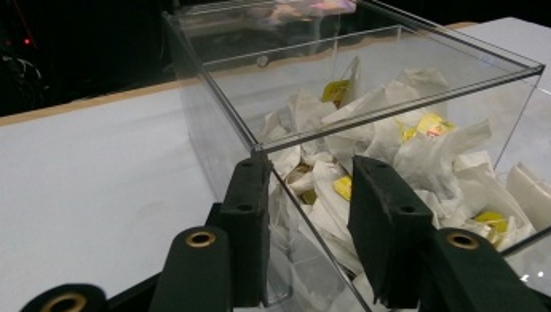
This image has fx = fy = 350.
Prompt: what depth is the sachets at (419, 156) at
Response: 173mm

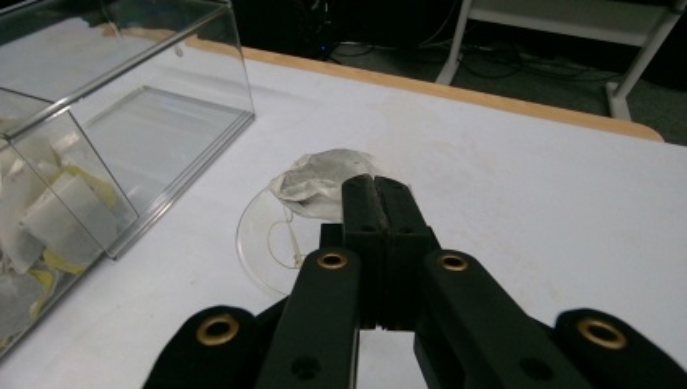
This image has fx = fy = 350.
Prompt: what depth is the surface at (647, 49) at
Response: 1412mm

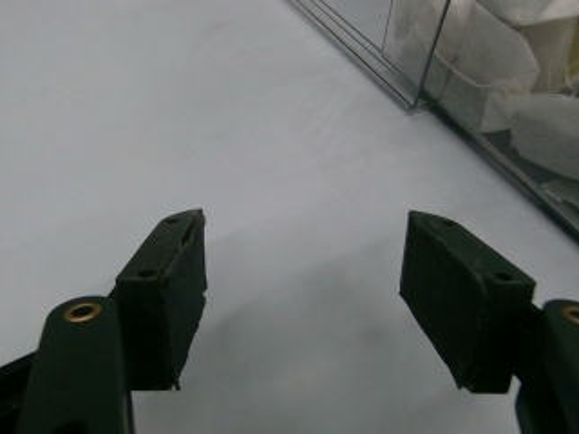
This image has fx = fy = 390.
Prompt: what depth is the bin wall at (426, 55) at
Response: 155mm

